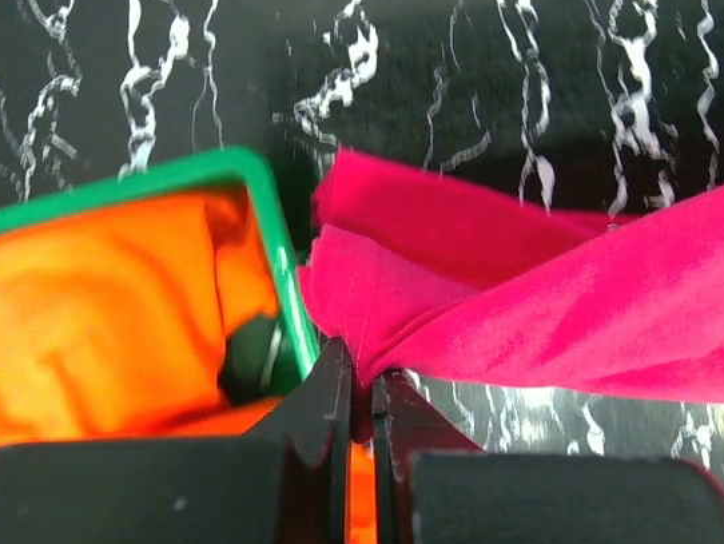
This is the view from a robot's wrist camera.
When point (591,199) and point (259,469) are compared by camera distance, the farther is point (591,199).
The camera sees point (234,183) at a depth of 266 mm.
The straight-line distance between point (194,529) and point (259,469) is 5 mm.
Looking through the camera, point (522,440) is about 331 mm away.
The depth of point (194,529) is 30 mm.
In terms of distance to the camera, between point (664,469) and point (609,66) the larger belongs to point (609,66).
